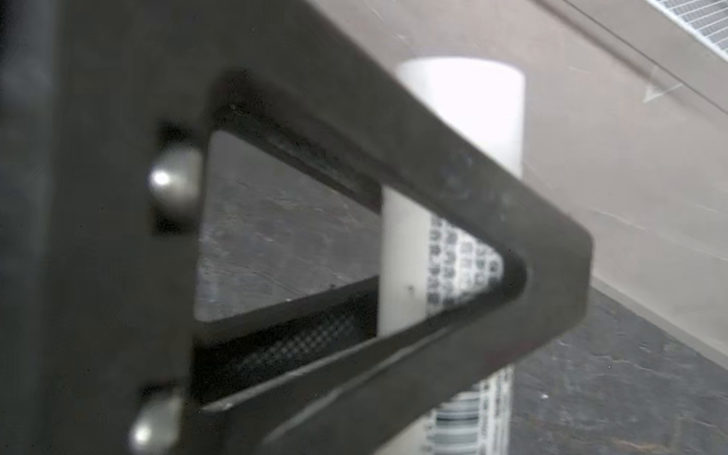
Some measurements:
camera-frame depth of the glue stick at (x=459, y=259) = 7.5 centimetres
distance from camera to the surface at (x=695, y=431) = 47.9 centimetres
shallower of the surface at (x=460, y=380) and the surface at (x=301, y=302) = the surface at (x=460, y=380)
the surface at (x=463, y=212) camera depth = 6.5 centimetres
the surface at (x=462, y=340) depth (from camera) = 6.7 centimetres
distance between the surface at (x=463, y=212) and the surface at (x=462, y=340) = 1.7 centimetres
